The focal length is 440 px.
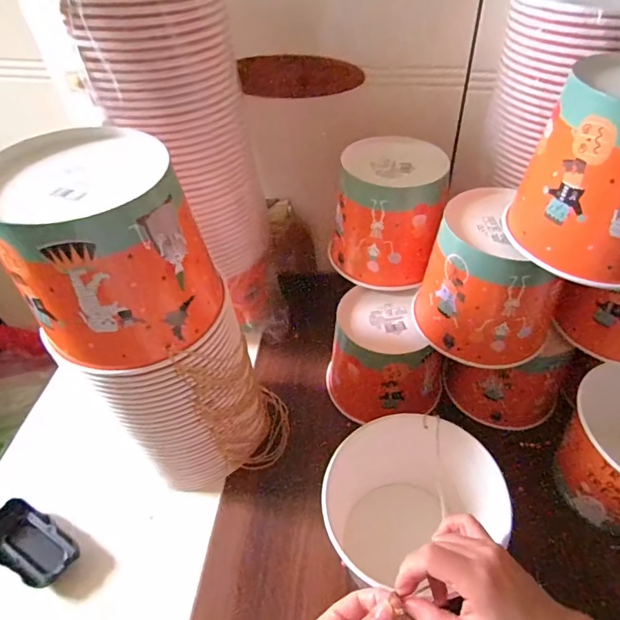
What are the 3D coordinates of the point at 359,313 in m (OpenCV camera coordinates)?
(0.066, 0.007, 0.557)

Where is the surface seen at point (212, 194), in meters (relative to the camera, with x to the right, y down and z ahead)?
(-0.107, -0.130, 0.525)

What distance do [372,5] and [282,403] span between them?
4.003 feet

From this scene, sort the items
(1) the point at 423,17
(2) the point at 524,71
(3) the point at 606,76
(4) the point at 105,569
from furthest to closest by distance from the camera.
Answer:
(1) the point at 423,17
(4) the point at 105,569
(2) the point at 524,71
(3) the point at 606,76

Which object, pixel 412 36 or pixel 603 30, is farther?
pixel 412 36

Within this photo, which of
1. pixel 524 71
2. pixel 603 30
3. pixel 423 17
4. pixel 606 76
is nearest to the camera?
pixel 606 76

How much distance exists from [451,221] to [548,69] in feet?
0.543

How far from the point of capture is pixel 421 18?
1.247 metres

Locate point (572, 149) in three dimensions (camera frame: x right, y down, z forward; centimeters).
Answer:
(20.3, -12.2, 32.4)

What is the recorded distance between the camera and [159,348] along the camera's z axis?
37.6 cm

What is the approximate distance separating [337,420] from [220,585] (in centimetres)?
23.6

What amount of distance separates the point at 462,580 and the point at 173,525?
36.6 centimetres

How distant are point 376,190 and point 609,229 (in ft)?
0.788

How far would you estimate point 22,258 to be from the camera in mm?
319

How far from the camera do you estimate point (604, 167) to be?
12.00 inches

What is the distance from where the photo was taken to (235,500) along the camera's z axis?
1.702 feet

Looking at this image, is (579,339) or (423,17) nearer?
(579,339)

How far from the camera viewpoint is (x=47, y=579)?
467 millimetres

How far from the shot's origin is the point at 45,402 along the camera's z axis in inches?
24.84

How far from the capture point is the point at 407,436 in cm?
44.5

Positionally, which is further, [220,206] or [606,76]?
[220,206]

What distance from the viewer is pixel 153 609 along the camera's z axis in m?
0.460

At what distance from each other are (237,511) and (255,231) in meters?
0.349
